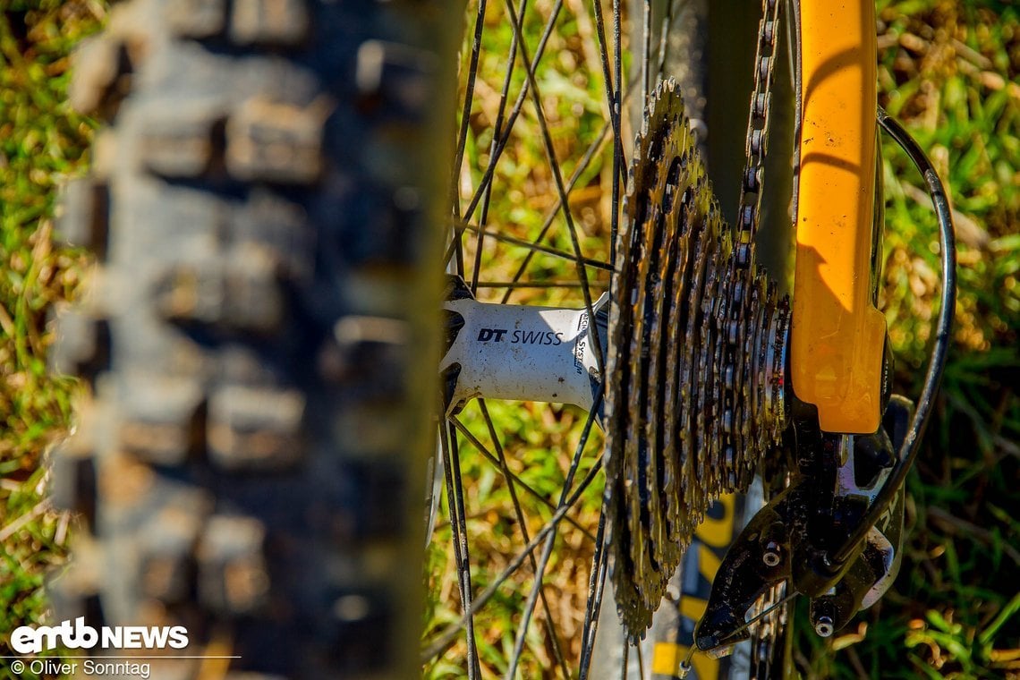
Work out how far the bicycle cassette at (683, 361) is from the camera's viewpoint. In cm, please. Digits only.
60.3
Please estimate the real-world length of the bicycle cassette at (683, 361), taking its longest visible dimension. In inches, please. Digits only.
7.9
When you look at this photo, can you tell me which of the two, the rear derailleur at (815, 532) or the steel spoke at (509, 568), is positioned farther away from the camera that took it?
rear derailleur
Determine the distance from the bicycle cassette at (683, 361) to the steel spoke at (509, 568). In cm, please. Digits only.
10.0
